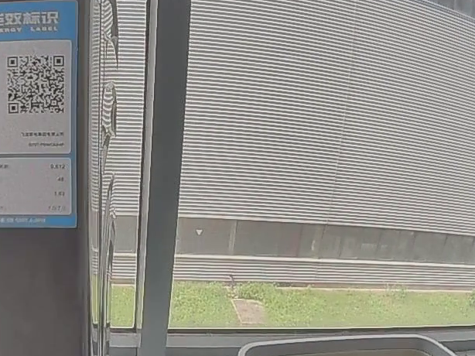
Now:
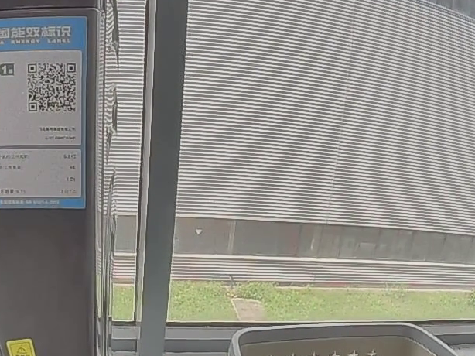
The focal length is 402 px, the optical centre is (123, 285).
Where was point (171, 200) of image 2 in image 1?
[173, 200]
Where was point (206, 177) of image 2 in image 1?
[204, 177]
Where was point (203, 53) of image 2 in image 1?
[206, 53]
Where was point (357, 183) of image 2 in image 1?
[362, 186]
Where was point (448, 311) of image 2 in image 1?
[450, 313]
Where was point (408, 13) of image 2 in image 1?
[415, 12]
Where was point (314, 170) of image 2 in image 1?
[318, 173]
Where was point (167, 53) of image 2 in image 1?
[167, 51]
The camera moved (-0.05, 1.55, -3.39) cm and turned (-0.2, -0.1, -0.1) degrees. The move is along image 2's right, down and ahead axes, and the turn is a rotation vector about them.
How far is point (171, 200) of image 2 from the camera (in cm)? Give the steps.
Same point in image 1: (173, 200)
Lens distortion: small
Without the rotation = (173, 200) rotated by (0.2, 0.1, 0.1) degrees = (174, 199)
Shift in x = 174 − 171 = 3 px, too small to triangulate
Depth ≈ 88.3 cm
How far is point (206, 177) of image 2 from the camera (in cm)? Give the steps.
Same point in image 1: (204, 177)
Lens distortion: small
Without the rotation = (204, 177) rotated by (0.2, 0.1, 0.1) degrees = (205, 176)
Shift in x = 205 − 206 = -1 px, too small to triangulate
Depth ≈ 102.2 cm
